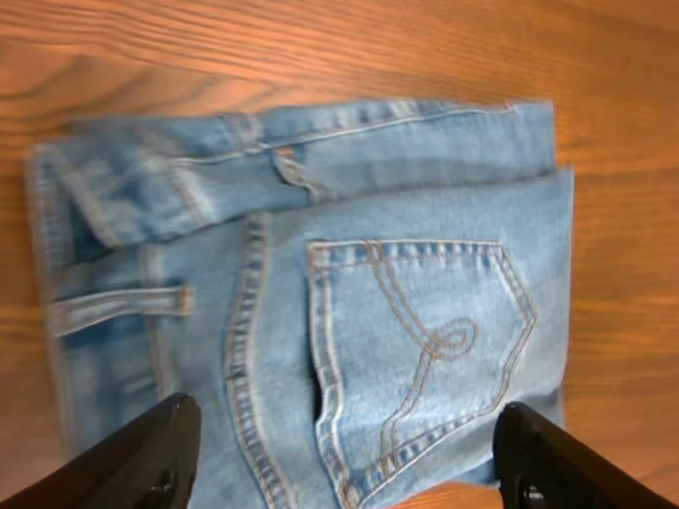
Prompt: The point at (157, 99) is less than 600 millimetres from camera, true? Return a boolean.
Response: True

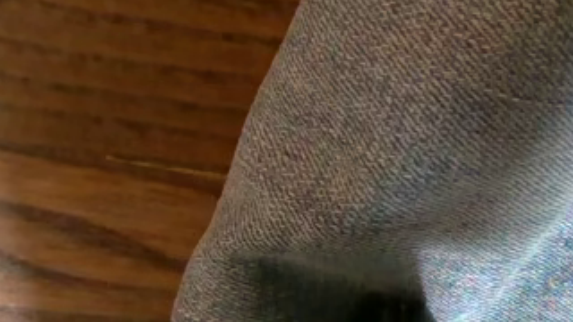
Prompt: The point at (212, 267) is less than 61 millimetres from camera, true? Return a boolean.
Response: False

